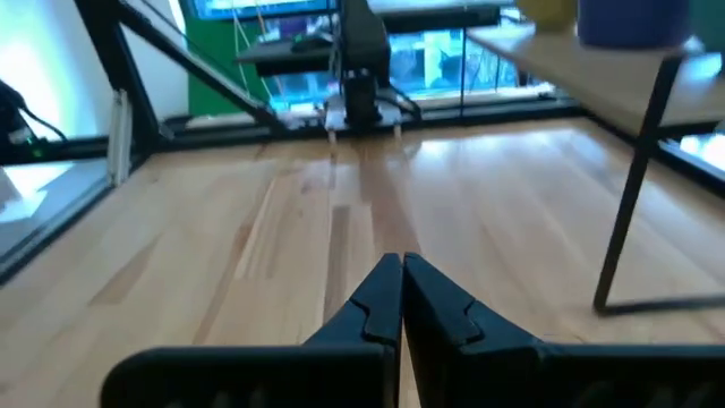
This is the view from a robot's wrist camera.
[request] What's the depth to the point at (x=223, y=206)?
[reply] It's 448 mm away.
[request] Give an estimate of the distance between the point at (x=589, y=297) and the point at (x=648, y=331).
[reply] Roughly 41 mm in a straight line.
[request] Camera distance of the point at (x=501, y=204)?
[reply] Around 404 mm.
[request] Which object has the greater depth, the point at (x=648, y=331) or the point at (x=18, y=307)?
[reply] The point at (x=18, y=307) lies farther out.
